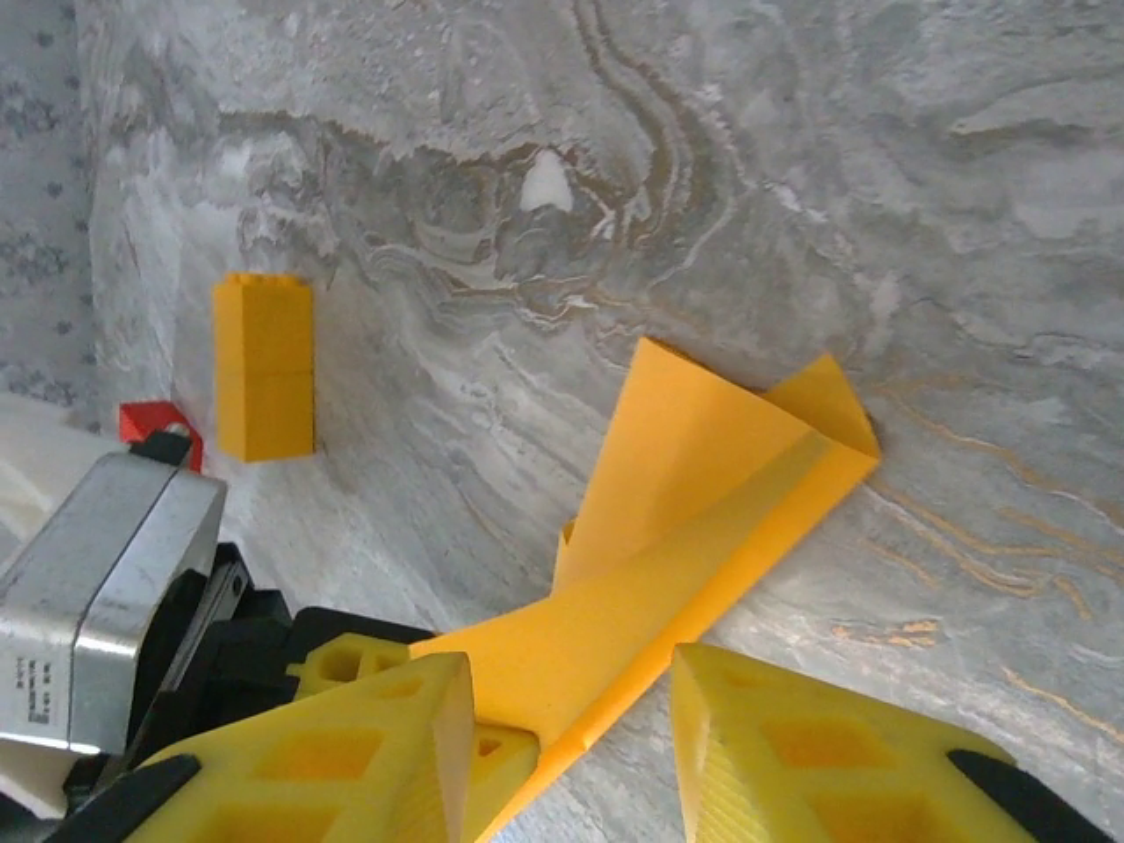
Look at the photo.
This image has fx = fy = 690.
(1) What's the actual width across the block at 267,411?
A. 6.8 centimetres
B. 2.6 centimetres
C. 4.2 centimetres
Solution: C
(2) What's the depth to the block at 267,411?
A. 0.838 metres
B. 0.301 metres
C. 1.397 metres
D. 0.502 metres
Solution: B
